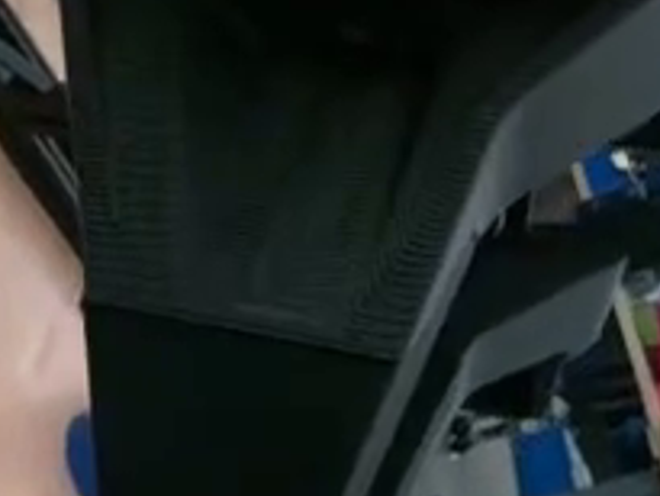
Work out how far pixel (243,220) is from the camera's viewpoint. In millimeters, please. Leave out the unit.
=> 93
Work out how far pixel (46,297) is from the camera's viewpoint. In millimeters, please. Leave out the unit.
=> 563
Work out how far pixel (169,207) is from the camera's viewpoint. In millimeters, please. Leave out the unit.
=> 93
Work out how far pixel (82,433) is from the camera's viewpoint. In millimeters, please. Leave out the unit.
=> 539
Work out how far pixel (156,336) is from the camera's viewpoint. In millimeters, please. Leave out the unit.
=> 90
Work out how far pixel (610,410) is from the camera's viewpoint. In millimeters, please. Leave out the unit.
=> 4254
